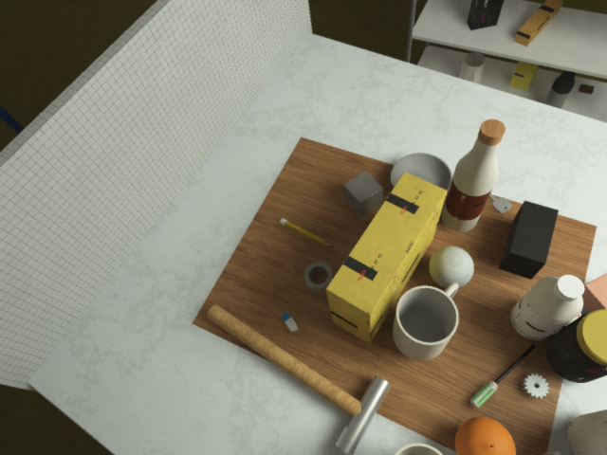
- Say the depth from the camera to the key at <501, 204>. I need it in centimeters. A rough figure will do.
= 76
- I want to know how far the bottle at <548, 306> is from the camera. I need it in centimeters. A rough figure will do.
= 57
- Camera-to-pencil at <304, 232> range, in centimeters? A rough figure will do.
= 78
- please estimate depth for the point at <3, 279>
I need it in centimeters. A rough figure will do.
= 61
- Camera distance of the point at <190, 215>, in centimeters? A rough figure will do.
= 84
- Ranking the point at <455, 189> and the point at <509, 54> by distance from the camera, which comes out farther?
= point at <509, 54>
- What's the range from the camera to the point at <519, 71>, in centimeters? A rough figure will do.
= 157
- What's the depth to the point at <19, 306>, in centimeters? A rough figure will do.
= 65
